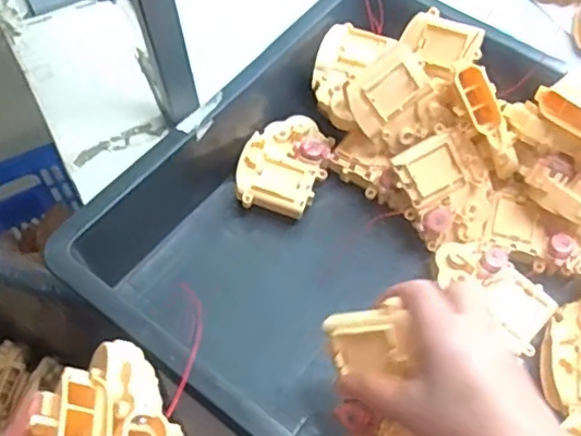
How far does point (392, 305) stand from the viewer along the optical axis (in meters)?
0.396

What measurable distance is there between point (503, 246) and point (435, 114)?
12.2 centimetres

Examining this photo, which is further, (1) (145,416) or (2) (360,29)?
(2) (360,29)

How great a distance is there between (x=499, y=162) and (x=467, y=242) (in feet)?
0.228

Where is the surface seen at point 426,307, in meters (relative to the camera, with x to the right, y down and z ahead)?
(0.078, 0.051, 0.371)

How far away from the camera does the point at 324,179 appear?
1.891ft

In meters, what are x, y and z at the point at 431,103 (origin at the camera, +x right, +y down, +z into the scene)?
(0.117, -0.096, 0.543)

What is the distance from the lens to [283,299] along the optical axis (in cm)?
53.8

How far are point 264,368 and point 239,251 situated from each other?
10.6 centimetres

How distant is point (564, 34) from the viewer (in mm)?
706

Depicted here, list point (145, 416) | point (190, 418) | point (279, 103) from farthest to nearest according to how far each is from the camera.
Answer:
point (279, 103)
point (190, 418)
point (145, 416)

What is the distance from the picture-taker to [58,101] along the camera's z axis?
0.650 metres

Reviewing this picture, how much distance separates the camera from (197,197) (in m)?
0.562

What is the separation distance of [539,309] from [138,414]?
34.0cm

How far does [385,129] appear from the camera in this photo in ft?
1.813

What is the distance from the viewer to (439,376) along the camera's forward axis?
1.111ft

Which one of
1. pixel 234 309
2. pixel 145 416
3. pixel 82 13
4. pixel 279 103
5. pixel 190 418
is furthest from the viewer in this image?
pixel 82 13

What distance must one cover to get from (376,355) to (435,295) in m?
0.056

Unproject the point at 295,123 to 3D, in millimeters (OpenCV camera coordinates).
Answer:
(5, -85, 584)

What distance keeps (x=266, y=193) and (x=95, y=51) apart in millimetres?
282

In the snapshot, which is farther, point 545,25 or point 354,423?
point 545,25

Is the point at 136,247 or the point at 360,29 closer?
the point at 136,247

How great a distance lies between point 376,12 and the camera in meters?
0.613
